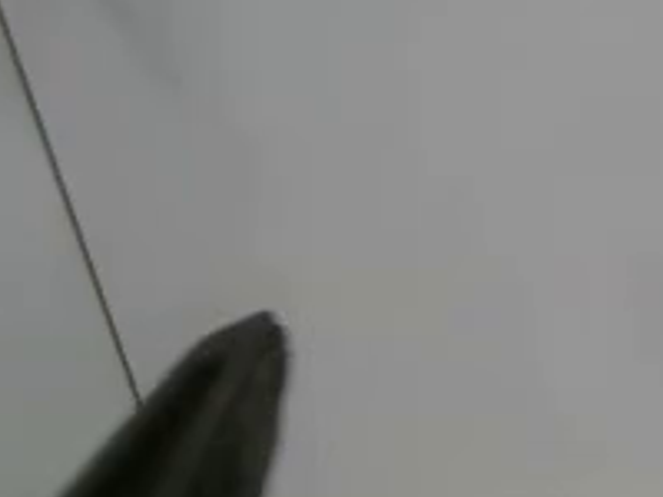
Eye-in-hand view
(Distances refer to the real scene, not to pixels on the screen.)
**Question:** Next, the distance between the spot at pixel (270,266) and the spot at pixel (157,48).
**Answer:** 12.9 centimetres

**Question:** Compute the depth of the spot at pixel (399,432) in camera coordinates.
**Answer:** 67.3 centimetres

**Question:** Would the spot at pixel (111,167) be more than 30 centimetres from the camera in this shot?
**Answer:** Yes

